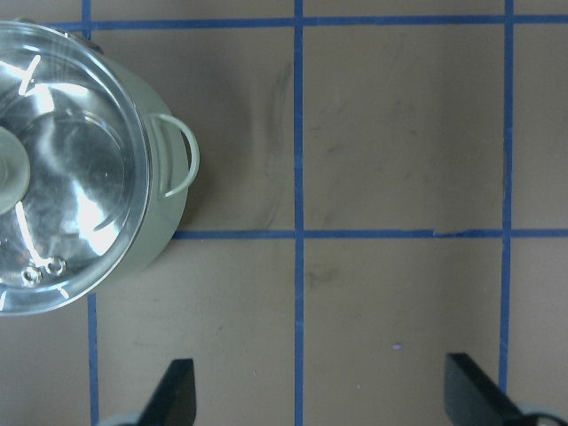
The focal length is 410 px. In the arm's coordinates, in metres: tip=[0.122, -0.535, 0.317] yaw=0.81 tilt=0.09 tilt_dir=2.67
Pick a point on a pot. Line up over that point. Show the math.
Pot: pixel (164, 226)
Spot straight below the gripper: (305, 262)
Error right in the picture ~ -0.135 m
Error up in the picture ~ 0.046 m
Picture right, in the arm's axes = (cos(yaw), sin(yaw)) = (cos(0.81), sin(0.81)) = (0.689, 0.724)
Picture up, in the arm's axes = (-sin(yaw), cos(yaw)) = (-0.724, 0.689)
Move = error right * picture right + error up * picture up = -0.135 * (0.689, 0.724) + 0.046 * (-0.724, 0.689) = (-0.126, -0.066) m
Goal = tip + move = (0.122, -0.535) + (-0.126, -0.066) = (-0.004, -0.601) m
Distance to move = sqrt((-0.126)**2 + (-0.066)**2) = 0.142 m
Lined up to begin with (within 0.02 m)? 0.142 >= 0.02, so no
